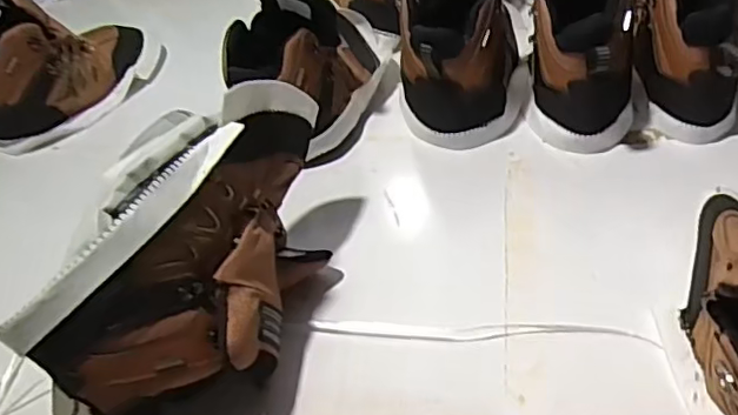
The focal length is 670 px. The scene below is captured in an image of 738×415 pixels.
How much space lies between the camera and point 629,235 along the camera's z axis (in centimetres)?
58.9

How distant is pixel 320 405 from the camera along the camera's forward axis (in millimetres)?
510

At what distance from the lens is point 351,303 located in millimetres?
589

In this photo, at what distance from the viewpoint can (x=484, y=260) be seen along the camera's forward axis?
23.69 inches

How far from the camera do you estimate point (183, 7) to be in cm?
124.7

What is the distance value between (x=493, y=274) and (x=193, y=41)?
2.899ft

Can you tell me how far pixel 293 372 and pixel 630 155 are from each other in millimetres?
398

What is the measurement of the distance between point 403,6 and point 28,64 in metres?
0.458

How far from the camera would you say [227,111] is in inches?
19.82

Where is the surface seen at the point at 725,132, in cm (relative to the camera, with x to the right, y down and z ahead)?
(37.0, -7.8, 67.0)

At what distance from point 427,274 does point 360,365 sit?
114mm

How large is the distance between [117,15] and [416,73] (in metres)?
0.842

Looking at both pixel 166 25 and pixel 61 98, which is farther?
pixel 166 25

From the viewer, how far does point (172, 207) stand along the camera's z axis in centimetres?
46.3

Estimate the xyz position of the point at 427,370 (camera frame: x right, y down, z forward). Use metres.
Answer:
(0.046, 0.125, 0.517)

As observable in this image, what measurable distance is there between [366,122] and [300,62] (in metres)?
0.126

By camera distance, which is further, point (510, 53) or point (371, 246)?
point (510, 53)

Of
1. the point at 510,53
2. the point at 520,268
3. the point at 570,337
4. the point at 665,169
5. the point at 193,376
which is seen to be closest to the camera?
the point at 193,376

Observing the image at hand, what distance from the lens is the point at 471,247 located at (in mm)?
620

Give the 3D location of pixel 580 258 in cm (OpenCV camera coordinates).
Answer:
(18.5, 4.4, 57.7)

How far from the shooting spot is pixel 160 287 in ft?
1.488

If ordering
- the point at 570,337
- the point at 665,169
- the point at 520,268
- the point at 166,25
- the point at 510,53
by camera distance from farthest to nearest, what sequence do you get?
1. the point at 166,25
2. the point at 510,53
3. the point at 665,169
4. the point at 520,268
5. the point at 570,337

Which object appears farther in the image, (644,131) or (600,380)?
(644,131)
